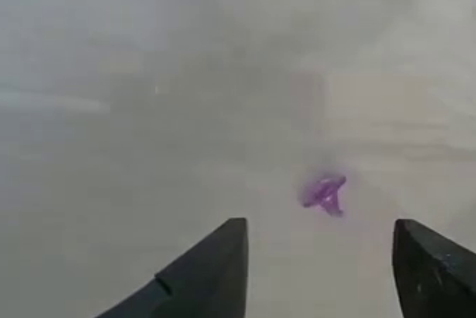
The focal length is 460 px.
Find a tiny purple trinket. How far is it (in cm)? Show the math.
Pixel: (321, 192)
Edge pixels: (303, 192), (338, 195)
Size in pixels = √((338 − 303)² + (195 − 192)²) = 35 px
True size ≈ 1.7 cm
Distance = focal length × true size / size in pixels = 460 × 1.7 / 35 = 22.3 cm
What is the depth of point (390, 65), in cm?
21.1
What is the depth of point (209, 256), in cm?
8.3
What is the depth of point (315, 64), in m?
0.205
